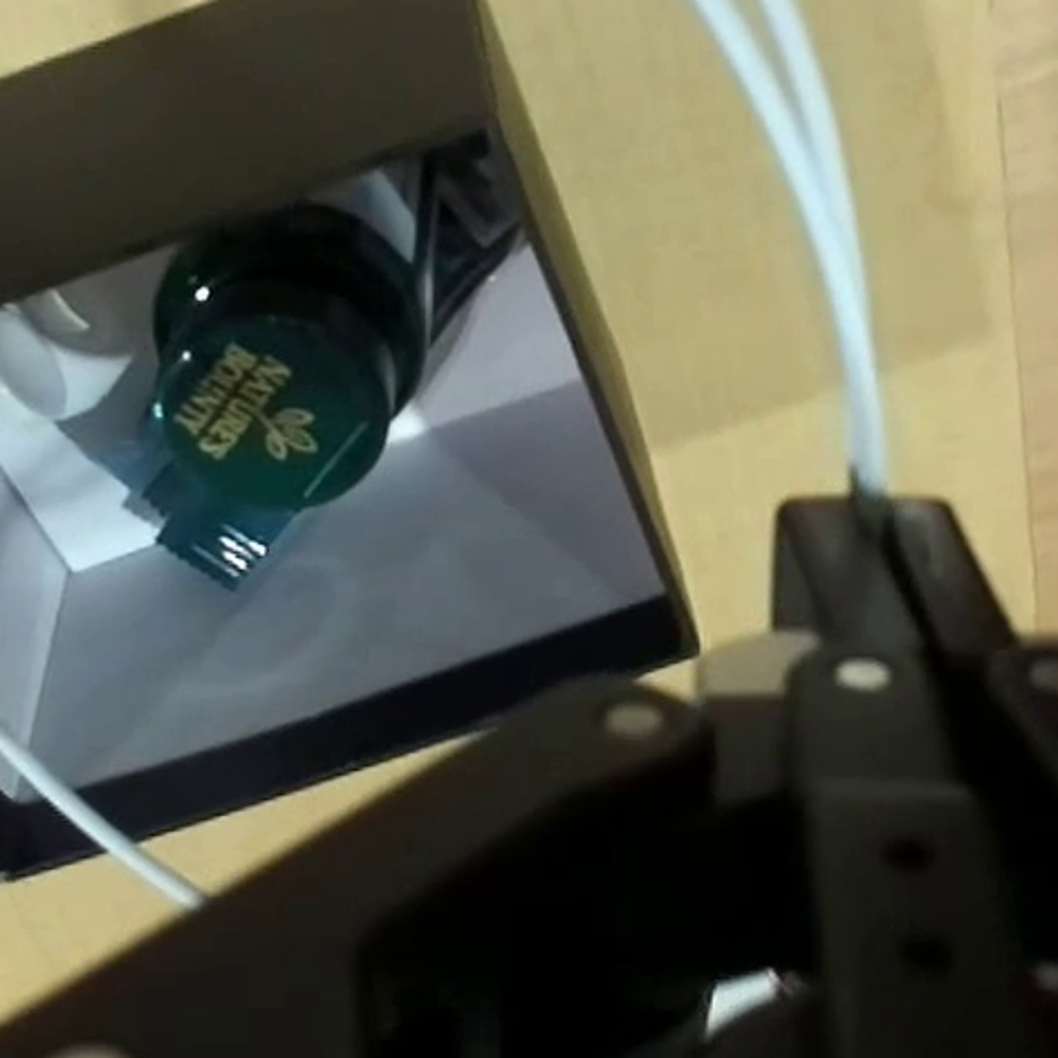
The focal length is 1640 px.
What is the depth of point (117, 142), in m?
0.297
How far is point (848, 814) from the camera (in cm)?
10.3
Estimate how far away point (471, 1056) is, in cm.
10.6
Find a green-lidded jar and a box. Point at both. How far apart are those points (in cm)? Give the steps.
Green-lidded jar: pixel (288, 303), depth ~ 27.0 cm
Box: pixel (467, 583), depth ~ 35.9 cm
Gap across the image ~ 5.8 cm
Depth gap = 35.9 - 27.0 = 8.9 cm
Straight-line distance = sqrt(gap across the image**2 + depth gap**2) = sqrt(5.8**2 + 8.9**2) = 10.6 cm
